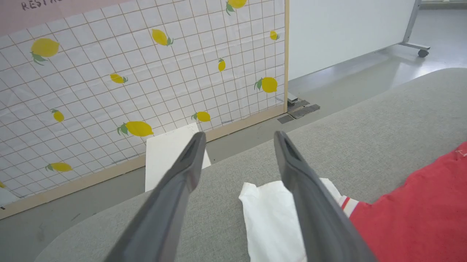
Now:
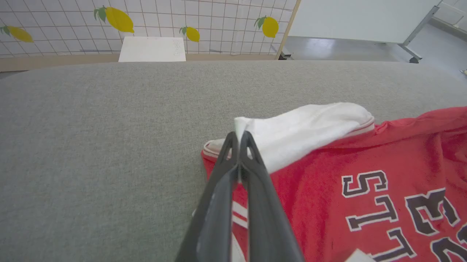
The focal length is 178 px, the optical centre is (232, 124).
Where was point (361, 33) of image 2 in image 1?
[357, 50]
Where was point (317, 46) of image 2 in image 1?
[319, 76]
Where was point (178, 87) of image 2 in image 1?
[205, 215]
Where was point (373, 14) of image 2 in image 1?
[359, 31]
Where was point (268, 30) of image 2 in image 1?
[268, 87]
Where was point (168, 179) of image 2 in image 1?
out of view
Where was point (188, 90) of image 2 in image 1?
[214, 217]
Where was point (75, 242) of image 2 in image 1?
out of view
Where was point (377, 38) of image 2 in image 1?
[374, 48]
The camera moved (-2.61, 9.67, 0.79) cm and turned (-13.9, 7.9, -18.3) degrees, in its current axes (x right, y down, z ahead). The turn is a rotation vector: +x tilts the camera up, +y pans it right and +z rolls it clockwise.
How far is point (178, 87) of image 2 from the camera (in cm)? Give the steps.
Same point in image 1: (205, 215)
Lens distortion: small
Corrected for the turn = (205, 215) rotated by (13.9, -7.9, 18.3) degrees = (163, 153)
Disparity in y = 153 - 87 = 66 px
Pixels from centre = 153 - 124 = 29 px
Depth = (focal length * move down - pixels from centre * move ahead) / disparity = (178 * 9.67 - 29 * 0.79) / 66 = (1721.26 - 22.91) / 66 = 1698.35 / 66 = 25.7 cm
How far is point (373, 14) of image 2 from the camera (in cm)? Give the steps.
Same point in image 1: (359, 31)
Lens distortion: too large to triangulate
Depth by eye: about 104.2 cm
